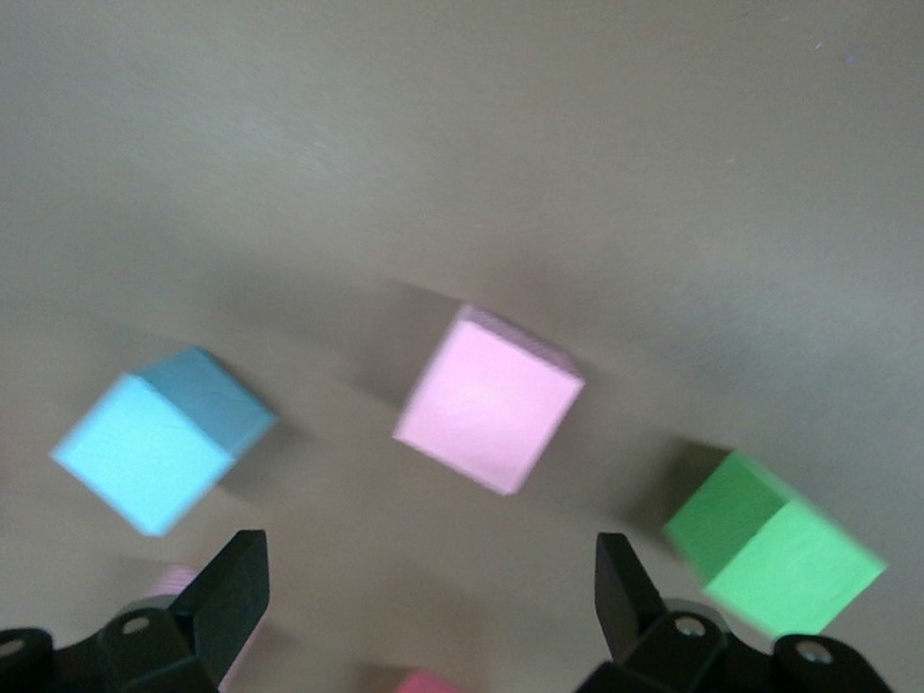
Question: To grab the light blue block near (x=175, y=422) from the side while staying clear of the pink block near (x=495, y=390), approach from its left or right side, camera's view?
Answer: left

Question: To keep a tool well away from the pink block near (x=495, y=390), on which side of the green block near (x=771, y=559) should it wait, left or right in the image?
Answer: right

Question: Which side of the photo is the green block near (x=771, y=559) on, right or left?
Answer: right

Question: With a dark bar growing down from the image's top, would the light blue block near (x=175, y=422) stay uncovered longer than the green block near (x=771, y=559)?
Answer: no

